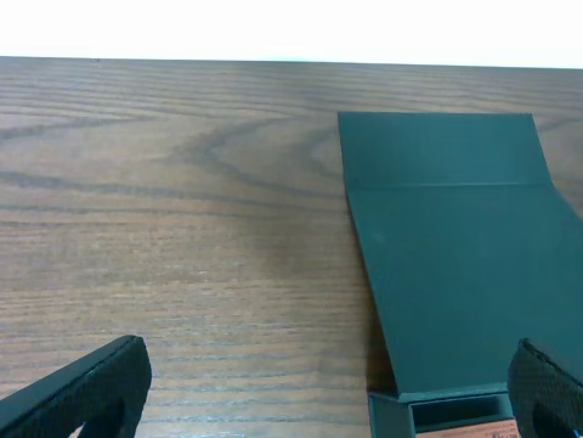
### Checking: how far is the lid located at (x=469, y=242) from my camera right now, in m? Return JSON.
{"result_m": 0.297}

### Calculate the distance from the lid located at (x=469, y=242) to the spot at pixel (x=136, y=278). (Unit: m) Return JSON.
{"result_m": 0.257}

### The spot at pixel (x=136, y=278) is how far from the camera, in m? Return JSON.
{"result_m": 0.309}

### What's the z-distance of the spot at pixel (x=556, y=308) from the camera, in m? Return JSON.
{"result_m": 0.252}

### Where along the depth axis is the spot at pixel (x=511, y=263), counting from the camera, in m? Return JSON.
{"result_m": 0.282}

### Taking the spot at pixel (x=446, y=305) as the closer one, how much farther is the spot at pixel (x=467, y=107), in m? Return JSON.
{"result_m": 0.127}

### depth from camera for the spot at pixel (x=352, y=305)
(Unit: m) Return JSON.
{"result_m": 0.308}

